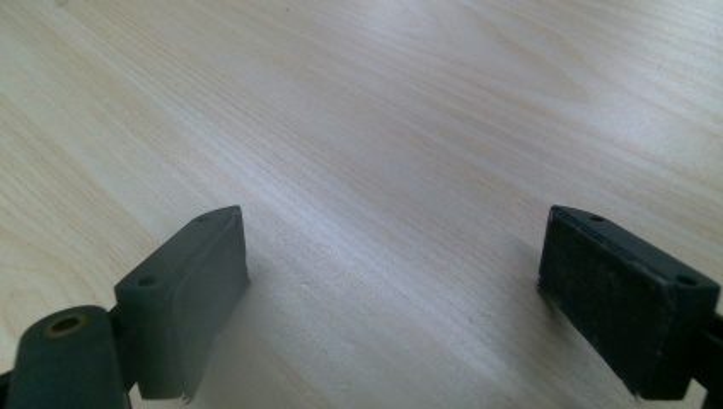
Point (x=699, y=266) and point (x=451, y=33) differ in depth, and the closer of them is point (x=699, y=266).
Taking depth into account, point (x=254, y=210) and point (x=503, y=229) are 7.6cm apart.
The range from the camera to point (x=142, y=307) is 5.9cm.
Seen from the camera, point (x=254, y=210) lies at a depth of 11.4cm.
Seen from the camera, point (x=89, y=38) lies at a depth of 15.1cm.
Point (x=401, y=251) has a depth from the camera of 10.8cm.
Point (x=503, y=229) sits 11.1cm from the camera.
